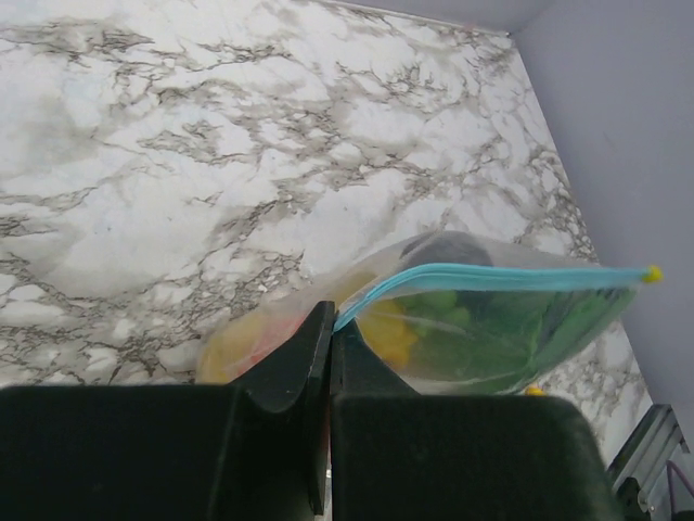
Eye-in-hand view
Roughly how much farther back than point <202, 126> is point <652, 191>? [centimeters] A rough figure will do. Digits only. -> 33
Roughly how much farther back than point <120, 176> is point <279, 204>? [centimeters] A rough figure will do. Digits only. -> 8
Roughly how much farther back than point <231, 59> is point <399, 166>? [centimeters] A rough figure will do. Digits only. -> 10
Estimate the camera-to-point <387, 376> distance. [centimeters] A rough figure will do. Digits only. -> 9
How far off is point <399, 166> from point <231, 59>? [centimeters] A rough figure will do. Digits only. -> 22
